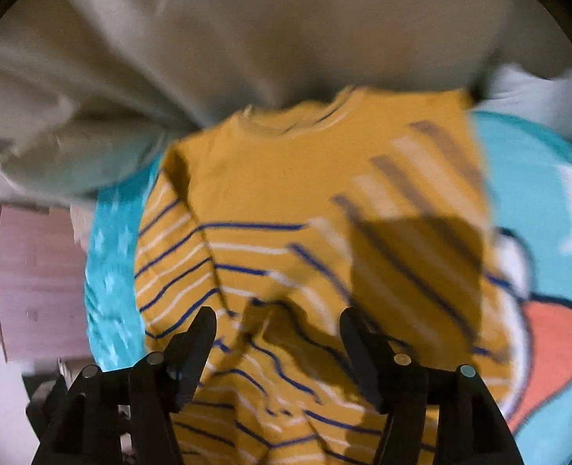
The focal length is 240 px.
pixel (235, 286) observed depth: 21.8 cm
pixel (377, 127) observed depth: 18.4 cm
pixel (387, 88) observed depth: 19.2 cm
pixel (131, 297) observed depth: 34.4 cm
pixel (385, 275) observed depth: 16.0 cm
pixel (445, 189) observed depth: 14.7 cm
